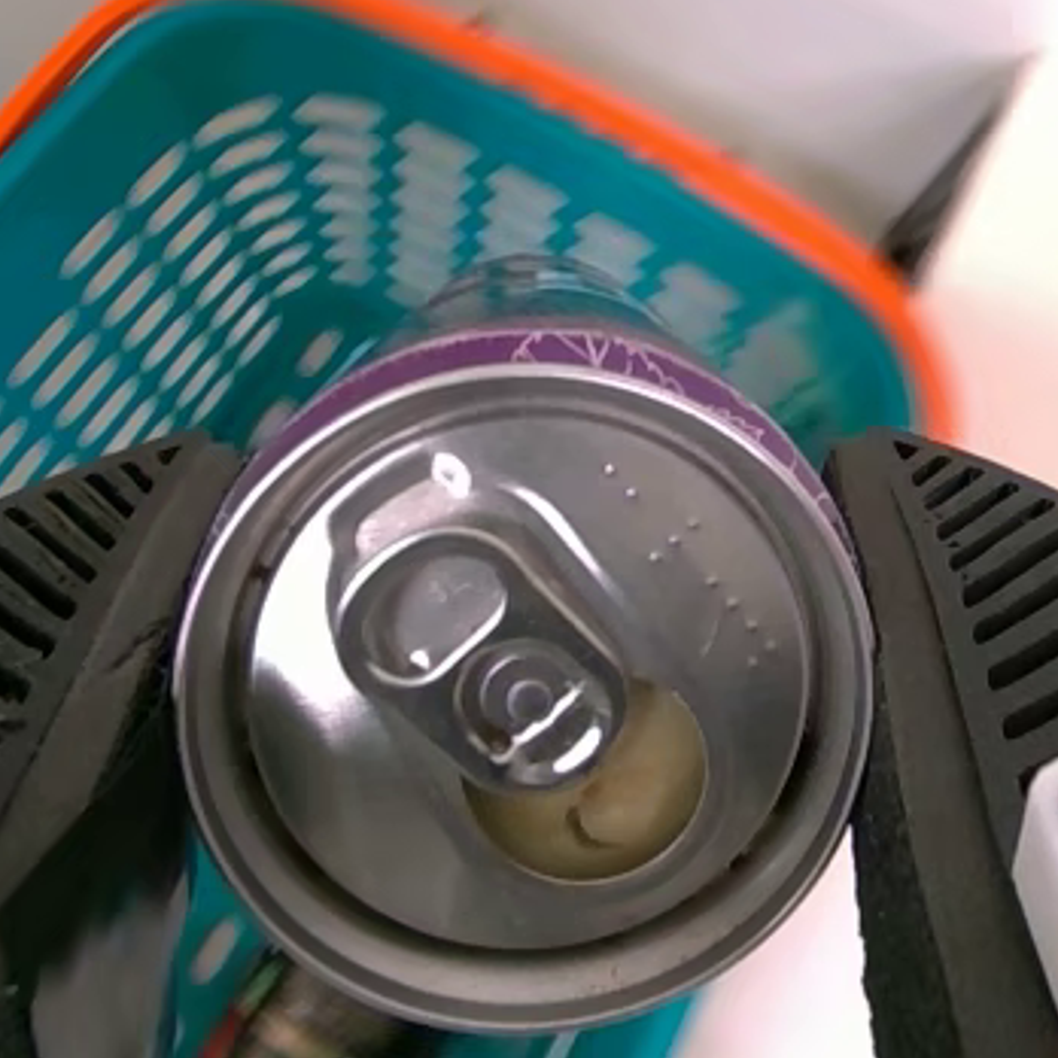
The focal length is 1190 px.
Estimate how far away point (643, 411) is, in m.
0.096
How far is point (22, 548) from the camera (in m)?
0.096
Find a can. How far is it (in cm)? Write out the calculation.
Position in the image: (524, 694)
Opposite edges: (271, 934), (776, 428)
Span in pixels = √((776 − 271)² + (934 − 428)²) = 715 px
Real span ≈ 5.8 cm
Depth = focal length × real span ÷ span in pixels = 1190 × 5.8 ÷ 715 = 9.7 cm
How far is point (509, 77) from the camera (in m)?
0.361
